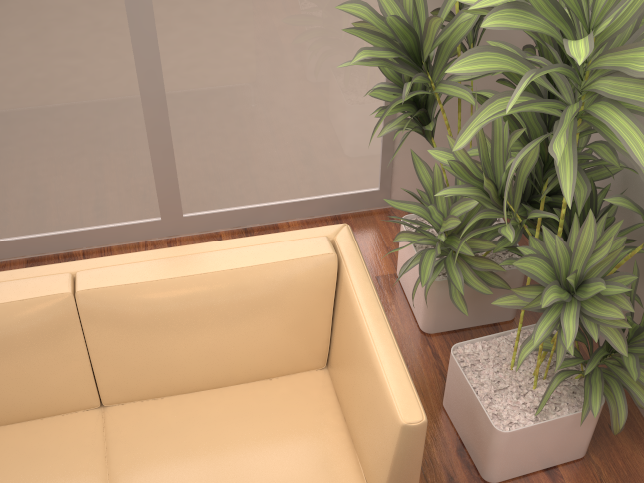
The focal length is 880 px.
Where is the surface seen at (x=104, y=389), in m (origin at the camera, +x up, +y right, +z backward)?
(-0.47, -0.69, -2.80)

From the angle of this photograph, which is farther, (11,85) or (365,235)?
(365,235)

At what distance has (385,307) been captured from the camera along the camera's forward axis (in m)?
3.75

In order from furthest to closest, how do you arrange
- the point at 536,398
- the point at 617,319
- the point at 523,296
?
the point at 536,398 > the point at 523,296 > the point at 617,319

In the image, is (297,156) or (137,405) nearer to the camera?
(137,405)

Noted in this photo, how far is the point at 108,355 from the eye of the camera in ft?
8.96

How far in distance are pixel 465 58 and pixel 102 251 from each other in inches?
93.7

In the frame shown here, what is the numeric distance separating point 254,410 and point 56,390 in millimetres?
617

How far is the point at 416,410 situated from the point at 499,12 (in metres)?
1.03

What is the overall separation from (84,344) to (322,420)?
78 cm

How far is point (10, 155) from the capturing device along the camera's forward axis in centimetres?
365

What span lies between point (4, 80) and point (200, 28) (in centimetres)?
76

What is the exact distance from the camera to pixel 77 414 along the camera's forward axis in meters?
2.82

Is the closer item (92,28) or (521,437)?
(521,437)

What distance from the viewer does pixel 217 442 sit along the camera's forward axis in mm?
2699

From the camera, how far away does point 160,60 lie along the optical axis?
352 centimetres

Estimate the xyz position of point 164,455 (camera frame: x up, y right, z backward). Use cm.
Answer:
(-66, -48, -267)

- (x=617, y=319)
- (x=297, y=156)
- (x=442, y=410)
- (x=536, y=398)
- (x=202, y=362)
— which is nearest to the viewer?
(x=617, y=319)

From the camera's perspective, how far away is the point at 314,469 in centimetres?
262

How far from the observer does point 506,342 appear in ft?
10.5

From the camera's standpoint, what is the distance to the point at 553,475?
310 cm

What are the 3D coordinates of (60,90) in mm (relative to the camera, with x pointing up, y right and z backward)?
(577, -1007, -3519)

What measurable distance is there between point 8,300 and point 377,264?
1802 mm
